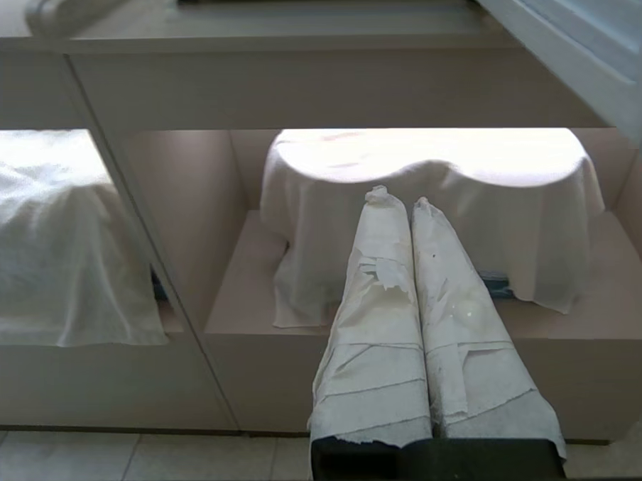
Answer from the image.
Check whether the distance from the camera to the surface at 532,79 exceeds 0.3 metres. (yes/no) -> yes
